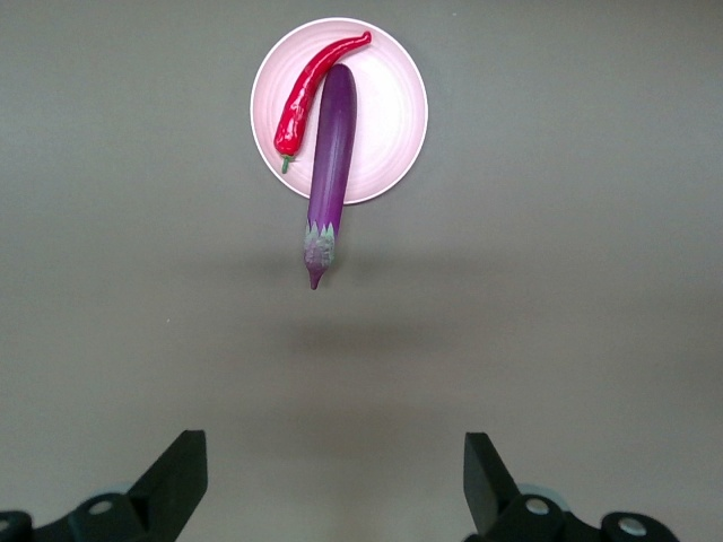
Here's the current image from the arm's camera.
Q: Distance, the pink plate @ <389, 114> to the spot at pixel <173, 88>?
A: Somewhere around 25.2 cm.
Q: Estimate depth: the pink plate @ <389, 114>.
A: The camera is 50.6 cm from the pink plate @ <389, 114>.
Q: How far does the spot at pixel <69, 416> lie from the point of view of this shot?
A: Estimated at 58.6 cm.
Q: Please tell me the depth of the spot at pixel <173, 88> as seen from the camera.
A: That's 50.3 cm.
Q: Depth of the spot at pixel <238, 444> from the viewer?
A: About 58.9 cm from the camera.
Q: Please give distance of the spot at pixel <502, 344> from the spot at pixel <69, 416>.
A: 58.4 cm or so.
Q: If I drew a straight line from the spot at pixel <355, 288> to the spot at pixel <331, 194>, how long would it be?
A: Straight line: 13.2 cm.
Q: Find which of the spot at pixel <285, 367> and the spot at pixel <331, 194> lies farther from the camera.
A: Looks like the spot at pixel <285, 367>.
